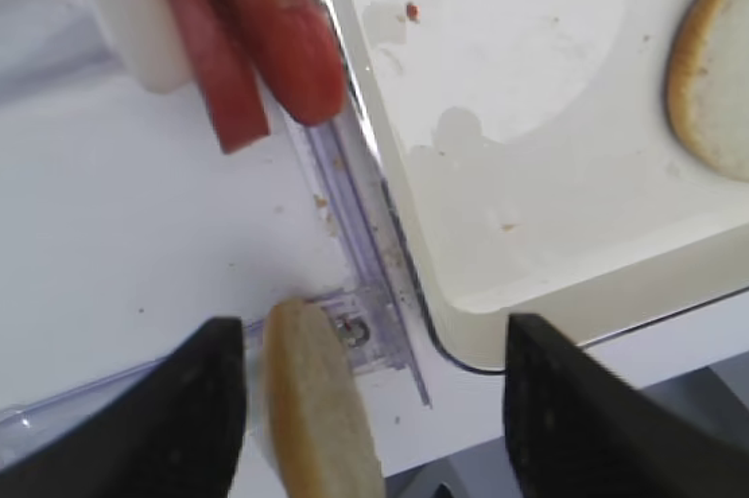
The distance between the lens and the tray at 505,175 is 0.237 m.
The tray at 505,175 lies to the gripper's right.
